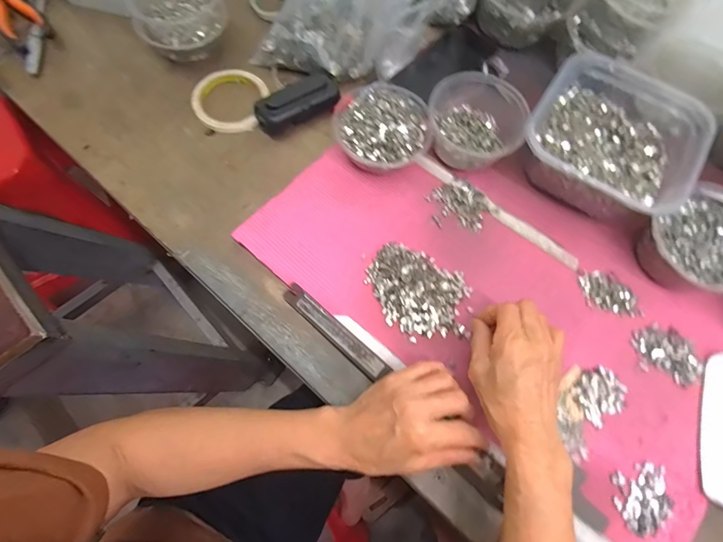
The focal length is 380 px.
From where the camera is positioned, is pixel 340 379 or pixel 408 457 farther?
pixel 340 379

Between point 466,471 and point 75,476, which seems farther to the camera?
point 466,471

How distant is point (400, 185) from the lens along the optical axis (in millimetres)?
457

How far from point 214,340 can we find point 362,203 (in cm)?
66.1

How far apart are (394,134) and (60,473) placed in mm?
426

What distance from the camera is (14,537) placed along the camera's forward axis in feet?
0.73

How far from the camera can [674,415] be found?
1.271ft

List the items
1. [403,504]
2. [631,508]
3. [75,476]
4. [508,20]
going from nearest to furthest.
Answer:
1. [75,476]
2. [631,508]
3. [508,20]
4. [403,504]

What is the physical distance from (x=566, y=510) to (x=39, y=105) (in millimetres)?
699

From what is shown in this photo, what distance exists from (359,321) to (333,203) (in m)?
0.14

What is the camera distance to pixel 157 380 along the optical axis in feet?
2.21

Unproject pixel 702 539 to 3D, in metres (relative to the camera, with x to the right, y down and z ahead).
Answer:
(0.309, 0.243, 0.356)

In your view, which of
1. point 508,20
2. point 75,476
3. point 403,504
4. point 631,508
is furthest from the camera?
point 403,504

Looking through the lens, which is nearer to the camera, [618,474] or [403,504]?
[618,474]

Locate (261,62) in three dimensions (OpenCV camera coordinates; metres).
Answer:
(-0.136, -0.284, 0.516)

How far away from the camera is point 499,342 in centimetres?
32.3

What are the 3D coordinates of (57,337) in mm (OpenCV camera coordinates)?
(-375, 82, 468)

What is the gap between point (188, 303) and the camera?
3.167ft

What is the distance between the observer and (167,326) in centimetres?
102.9

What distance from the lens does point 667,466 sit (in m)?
0.37

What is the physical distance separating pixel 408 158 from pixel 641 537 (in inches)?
16.58

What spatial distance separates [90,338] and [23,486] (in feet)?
1.08

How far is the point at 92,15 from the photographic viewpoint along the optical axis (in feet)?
1.75
